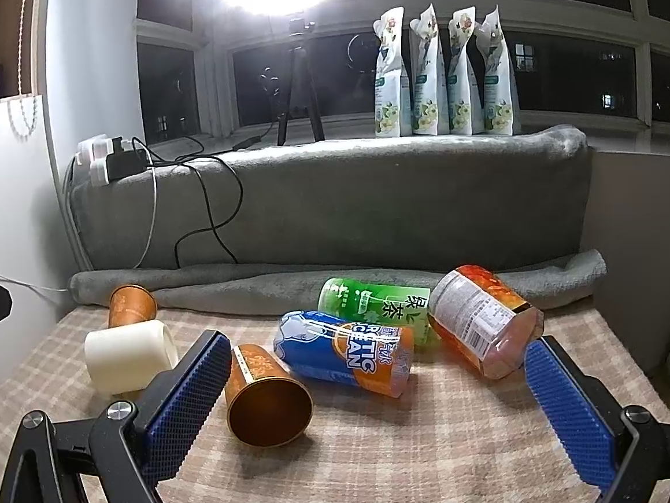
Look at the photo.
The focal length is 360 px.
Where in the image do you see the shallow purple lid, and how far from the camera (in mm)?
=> This image doesn't seem to have a shallow purple lid in it.
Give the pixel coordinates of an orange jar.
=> (484,321)
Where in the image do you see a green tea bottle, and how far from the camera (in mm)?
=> (380,307), 360 millimetres
